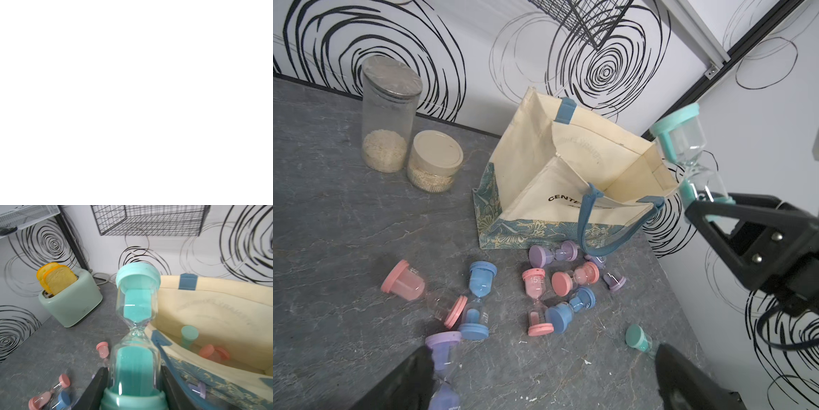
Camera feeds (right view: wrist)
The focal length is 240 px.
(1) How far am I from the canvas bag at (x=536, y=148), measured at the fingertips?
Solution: 10.9 inches
